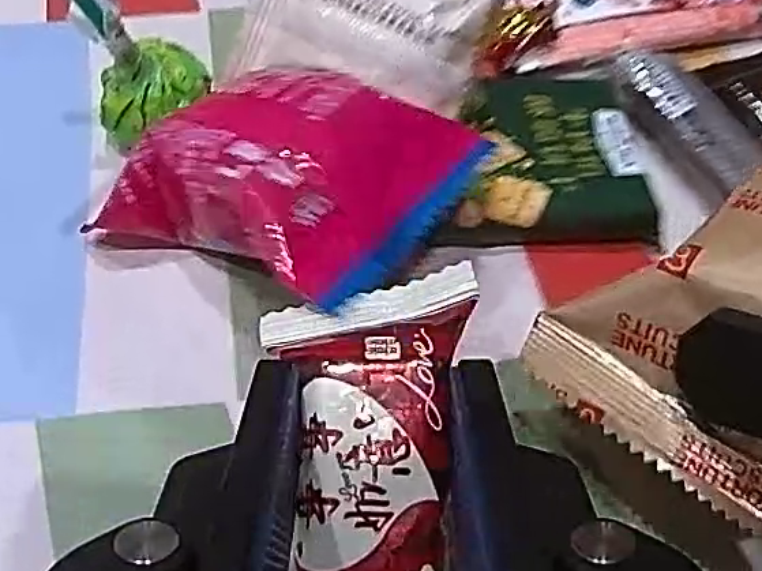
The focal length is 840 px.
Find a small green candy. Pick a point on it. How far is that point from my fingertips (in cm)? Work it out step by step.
Where the fingertips would meet: pixel (369, 392), depth ~ 13.1 cm
Small green candy: pixel (158, 79), depth ~ 17.4 cm
Forward = object depth - fingertip depth = 17.4 - 13.1 = 4.3 cm
Right of the fingertips ~ -4.5 cm
Down from the fingertips ~ -5.5 cm
Straight-line distance = sqrt(forward**2 + right**2 + down**2) = sqrt(4.3**2 + (-4.5)**2 + (-5.5)**2) = 8.3 cm
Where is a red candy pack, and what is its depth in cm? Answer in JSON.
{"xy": [370, 553], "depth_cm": 9.8}
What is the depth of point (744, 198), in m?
0.136
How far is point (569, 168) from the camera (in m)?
0.192
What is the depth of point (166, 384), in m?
0.155
